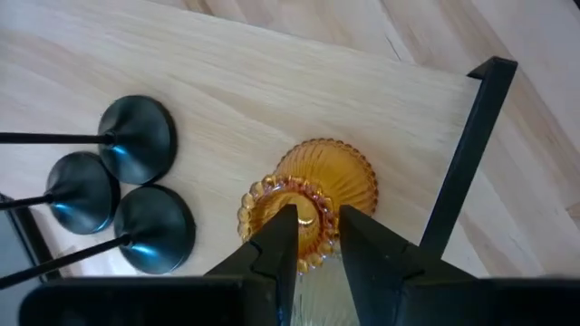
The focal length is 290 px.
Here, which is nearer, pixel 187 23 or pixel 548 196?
pixel 187 23

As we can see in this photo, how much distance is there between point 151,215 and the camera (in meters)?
0.21

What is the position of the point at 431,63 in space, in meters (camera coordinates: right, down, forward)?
(0.143, -0.105, 0.299)

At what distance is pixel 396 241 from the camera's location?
2.95 inches

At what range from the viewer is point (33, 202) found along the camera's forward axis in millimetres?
209

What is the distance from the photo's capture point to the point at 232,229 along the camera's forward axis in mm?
208

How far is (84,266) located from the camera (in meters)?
0.43

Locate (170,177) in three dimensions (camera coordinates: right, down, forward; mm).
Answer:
(-90, 8, 217)

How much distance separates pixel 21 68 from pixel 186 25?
16.1cm

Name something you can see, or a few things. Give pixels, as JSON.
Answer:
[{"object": "amber glass candle holder", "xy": [331, 177]}]

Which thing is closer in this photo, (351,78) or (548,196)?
(351,78)

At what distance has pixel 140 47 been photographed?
21.7cm

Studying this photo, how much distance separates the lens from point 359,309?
85mm

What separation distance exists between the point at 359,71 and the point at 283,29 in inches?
7.56

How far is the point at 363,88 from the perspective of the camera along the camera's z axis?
0.18m

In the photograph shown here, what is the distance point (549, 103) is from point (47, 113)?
45.1 cm

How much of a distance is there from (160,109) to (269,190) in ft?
0.46
